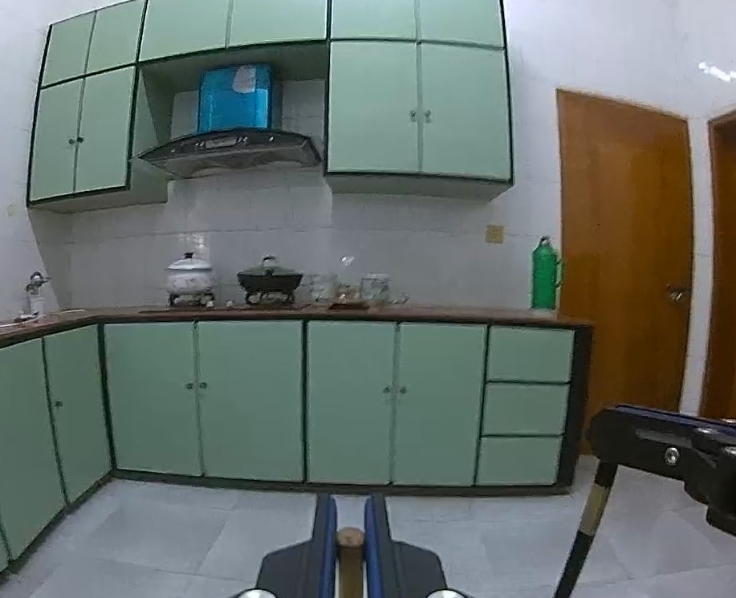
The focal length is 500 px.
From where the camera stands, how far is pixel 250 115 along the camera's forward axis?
2.191m

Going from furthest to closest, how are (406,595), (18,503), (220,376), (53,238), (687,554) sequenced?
(53,238)
(220,376)
(687,554)
(18,503)
(406,595)

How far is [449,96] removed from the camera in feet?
6.553

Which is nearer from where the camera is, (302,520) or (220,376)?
(302,520)

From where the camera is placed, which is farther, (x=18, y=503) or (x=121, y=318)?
(x=121, y=318)

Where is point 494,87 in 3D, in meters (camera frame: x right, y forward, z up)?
(0.551, 1.989, 0.950)

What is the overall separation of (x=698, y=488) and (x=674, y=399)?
3026mm

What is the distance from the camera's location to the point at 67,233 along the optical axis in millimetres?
2470

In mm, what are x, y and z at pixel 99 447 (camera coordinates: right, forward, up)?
(-1204, 1901, -622)

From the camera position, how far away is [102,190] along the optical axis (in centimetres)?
207.1

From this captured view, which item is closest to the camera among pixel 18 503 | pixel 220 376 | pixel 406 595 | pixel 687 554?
pixel 406 595

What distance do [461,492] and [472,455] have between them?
0.590ft

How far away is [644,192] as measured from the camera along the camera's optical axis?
2.444 m

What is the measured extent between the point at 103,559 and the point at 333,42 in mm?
2248

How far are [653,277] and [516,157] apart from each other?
1.015 metres

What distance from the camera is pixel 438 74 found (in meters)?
1.993

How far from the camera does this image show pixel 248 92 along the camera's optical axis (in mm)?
2182

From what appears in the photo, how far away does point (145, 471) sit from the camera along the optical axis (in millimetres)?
2027

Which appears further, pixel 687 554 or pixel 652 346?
pixel 652 346

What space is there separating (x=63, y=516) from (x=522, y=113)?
290.2 centimetres

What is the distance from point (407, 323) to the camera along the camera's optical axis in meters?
1.950

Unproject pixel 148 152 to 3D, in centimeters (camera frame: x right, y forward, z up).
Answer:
(-98.0, 204.3, 70.6)

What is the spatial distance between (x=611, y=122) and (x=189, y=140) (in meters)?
2.189
